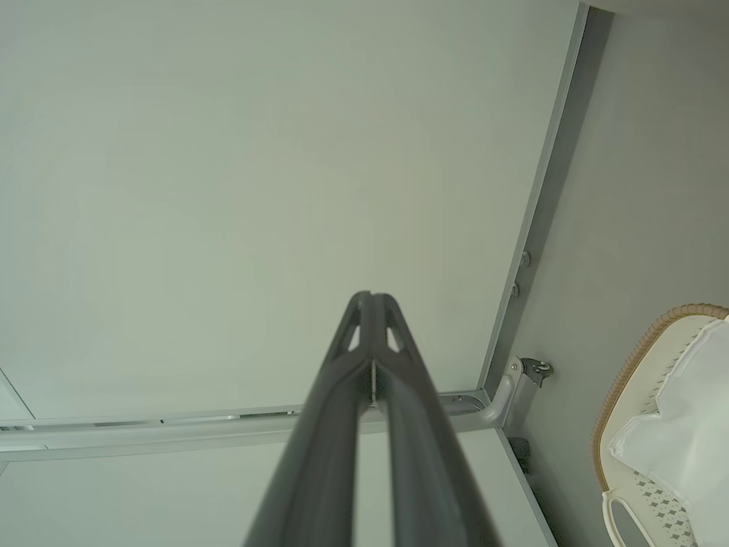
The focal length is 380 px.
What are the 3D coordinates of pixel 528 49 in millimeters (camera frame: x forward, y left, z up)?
(600, -268, 366)

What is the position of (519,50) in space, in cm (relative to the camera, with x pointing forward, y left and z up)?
(60.1, -25.2, 36.4)

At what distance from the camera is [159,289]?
0.761 metres

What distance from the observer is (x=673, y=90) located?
19.94 inches

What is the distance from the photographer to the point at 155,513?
70.7 centimetres

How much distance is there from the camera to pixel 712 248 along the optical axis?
0.464 meters

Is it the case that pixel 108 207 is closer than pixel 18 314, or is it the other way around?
pixel 108 207

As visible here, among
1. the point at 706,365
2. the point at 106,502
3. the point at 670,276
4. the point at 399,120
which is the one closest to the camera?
the point at 706,365

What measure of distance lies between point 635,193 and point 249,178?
0.643m

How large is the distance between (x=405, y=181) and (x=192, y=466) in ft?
2.436

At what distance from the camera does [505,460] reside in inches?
33.13

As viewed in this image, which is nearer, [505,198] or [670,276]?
[670,276]

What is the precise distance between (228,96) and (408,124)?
30.6 cm

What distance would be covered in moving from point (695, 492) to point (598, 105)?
598 millimetres

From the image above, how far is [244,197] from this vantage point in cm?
68.9

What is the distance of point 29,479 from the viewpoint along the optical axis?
0.731 metres

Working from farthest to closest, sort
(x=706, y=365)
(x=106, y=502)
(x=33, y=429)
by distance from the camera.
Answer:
(x=33, y=429) > (x=106, y=502) > (x=706, y=365)

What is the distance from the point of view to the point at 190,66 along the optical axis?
57.2 cm

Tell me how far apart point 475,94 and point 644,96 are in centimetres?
25.0

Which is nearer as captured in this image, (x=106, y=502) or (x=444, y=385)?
(x=106, y=502)

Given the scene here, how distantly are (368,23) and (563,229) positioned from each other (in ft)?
1.751

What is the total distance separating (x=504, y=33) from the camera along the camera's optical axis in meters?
0.585

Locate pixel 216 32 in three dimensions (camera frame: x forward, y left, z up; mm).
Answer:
(553, 224, 367)
